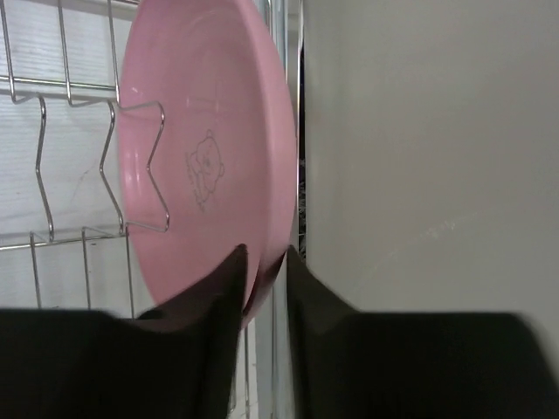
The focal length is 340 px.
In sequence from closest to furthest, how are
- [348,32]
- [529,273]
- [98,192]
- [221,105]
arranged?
[221,105], [529,273], [98,192], [348,32]

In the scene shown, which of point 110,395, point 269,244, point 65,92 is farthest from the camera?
point 65,92

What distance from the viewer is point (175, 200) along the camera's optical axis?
233mm

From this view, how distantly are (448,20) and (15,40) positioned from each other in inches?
11.93

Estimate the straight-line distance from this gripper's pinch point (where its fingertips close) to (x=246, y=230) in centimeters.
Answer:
3.2

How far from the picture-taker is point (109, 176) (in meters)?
0.269

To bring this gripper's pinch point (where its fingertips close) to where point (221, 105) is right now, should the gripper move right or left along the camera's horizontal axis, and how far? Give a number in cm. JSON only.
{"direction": "left", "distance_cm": 2.5}

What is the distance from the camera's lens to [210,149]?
19.8 centimetres

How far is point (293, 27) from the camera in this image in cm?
33.1

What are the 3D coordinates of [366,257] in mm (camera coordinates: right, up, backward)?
(89, -43, -350)

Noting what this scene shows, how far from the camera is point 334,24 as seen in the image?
0.344 metres

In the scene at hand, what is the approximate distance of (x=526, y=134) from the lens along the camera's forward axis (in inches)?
8.52

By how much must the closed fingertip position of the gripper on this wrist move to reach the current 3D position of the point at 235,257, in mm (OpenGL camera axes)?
(-10, 1, 23)

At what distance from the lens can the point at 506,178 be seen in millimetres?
230

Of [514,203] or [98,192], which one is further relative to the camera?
[98,192]

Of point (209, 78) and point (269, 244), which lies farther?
point (209, 78)

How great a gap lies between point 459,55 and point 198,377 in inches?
10.88

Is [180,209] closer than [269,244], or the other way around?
[269,244]

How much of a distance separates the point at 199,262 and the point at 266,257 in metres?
0.091

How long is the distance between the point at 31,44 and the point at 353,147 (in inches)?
10.78

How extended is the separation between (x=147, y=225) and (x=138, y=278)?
2.66 inches

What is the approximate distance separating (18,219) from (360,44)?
0.322 meters

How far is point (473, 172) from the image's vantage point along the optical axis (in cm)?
24.8

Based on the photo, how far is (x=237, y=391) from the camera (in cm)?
37.2

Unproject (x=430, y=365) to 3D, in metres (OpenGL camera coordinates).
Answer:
(0.013, -0.013, -0.030)

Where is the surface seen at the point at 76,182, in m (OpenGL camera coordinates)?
(-0.154, 0.024, -0.258)

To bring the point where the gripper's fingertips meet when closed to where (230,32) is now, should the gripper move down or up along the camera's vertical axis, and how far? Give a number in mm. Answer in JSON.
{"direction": "up", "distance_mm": 102}
